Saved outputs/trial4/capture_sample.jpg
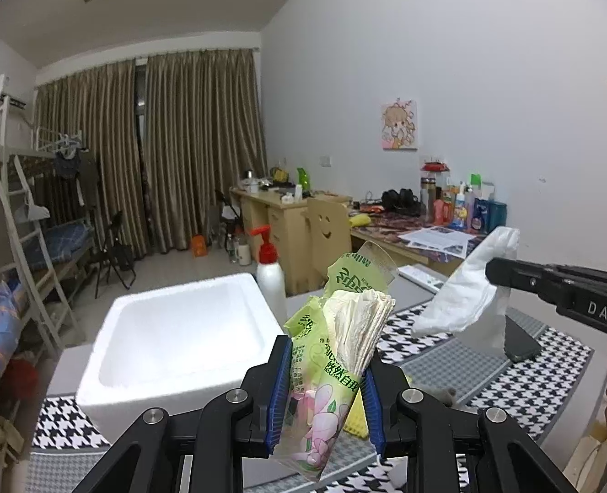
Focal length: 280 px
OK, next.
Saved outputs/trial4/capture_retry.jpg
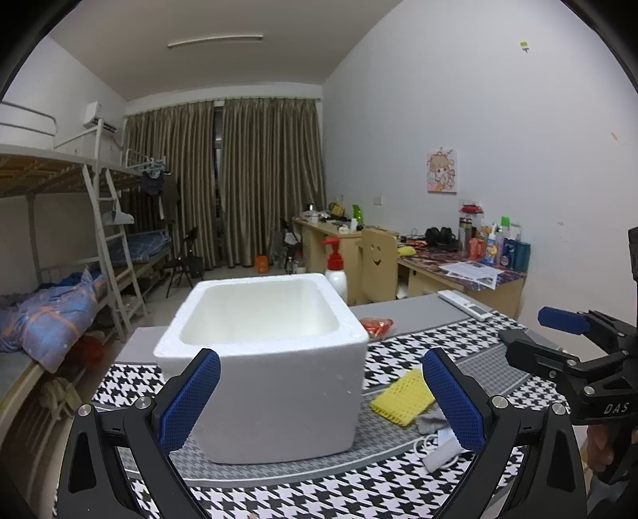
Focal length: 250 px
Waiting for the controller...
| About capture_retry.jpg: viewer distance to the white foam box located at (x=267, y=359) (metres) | 0.17 |
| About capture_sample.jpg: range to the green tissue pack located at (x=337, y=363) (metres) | 0.09 |
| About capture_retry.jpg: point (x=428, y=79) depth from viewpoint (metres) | 1.24 |
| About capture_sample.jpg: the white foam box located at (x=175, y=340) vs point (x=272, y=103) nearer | white foam box located at (x=175, y=340) |
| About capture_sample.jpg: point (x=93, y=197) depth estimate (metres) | 2.72 |
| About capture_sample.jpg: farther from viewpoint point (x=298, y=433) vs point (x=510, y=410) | point (x=510, y=410) |
